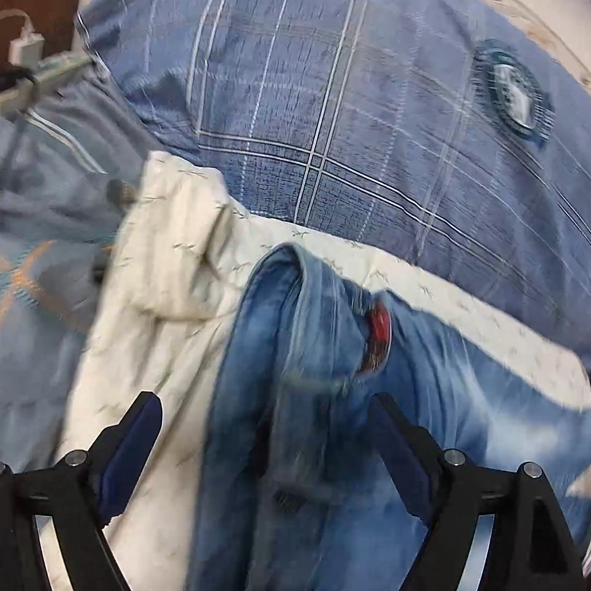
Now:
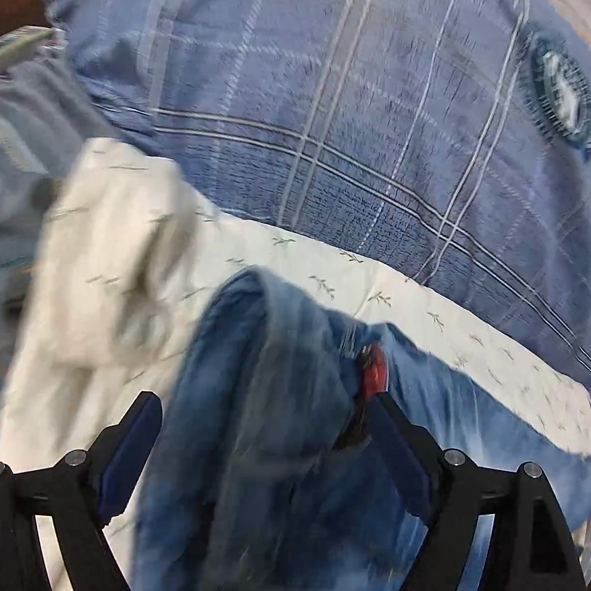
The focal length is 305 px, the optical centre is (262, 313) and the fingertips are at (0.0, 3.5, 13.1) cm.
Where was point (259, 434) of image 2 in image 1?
[300, 359]
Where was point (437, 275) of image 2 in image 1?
[423, 255]
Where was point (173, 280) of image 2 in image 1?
[225, 256]
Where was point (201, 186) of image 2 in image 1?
[233, 193]
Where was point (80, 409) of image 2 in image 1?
[151, 356]
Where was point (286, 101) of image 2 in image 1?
[297, 125]
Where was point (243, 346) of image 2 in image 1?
[280, 304]
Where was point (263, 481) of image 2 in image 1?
[306, 394]
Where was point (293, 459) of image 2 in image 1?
[326, 378]
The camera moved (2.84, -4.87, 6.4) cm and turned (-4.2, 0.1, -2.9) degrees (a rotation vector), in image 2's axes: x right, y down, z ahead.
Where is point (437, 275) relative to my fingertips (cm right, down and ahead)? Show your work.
Same point in image 1: (423, 255)
Lens distortion: too large to triangulate
Estimated depth ≈ 27.5 cm
Right of the camera ≈ 18.0 cm
Down from the camera ≈ -3.9 cm
From the fingertips = (right, down, depth) - fingertips = (18.0, -3.9, 27.5) - (0.0, 3.5, 13.1) = (18.0, -7.4, 14.4) cm
Between the fingers? no
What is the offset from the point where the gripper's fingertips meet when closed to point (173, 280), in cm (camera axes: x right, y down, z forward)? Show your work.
Same point in image 1: (225, 256)
Lens distortion: small
With the camera's turn undone = (225, 256) rotated by (4.2, -0.1, 2.9) degrees = (227, 231)
Shift in x = 227 - 173 = 54 px
Pixels from centre = 227 - 262 = -35 px
Depth = (focal length · move right - pixels from centre · move ahead) / shift = (305 · 2.84 - (-35) · 6.4) / 54 = (866.2 - (-224)) / 54 = 1090.2 / 54 = 20.2 cm
Right of the camera ≈ -6.1 cm
Down from the camera ≈ -2.3 cm
From the fingertips = (right, down, depth) - fingertips = (-6.1, -2.3, 20.2) - (0.0, 3.5, 13.1) = (-6.1, -5.8, 7.1) cm
Between the fingers? no
